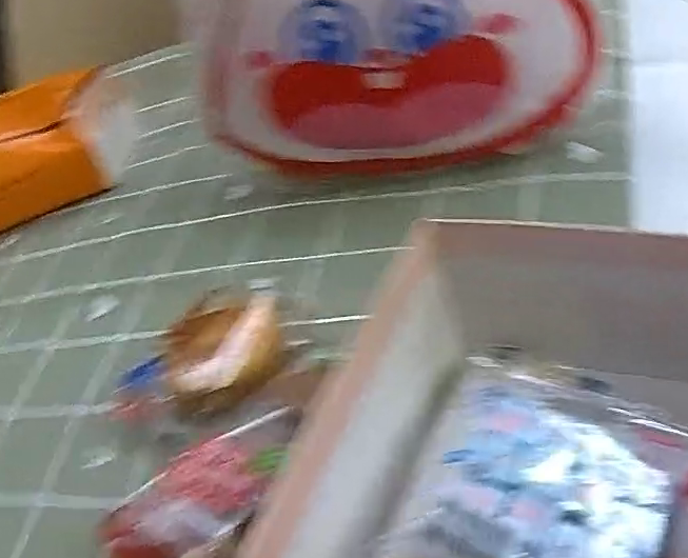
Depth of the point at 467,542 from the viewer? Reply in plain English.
From the viewpoint of this photo, the point at 467,542 is 0.192 m away.
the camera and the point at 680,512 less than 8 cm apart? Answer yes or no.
no
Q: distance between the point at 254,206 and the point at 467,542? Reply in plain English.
The Euclidean distance from the point at 254,206 to the point at 467,542 measures 0.295 m.
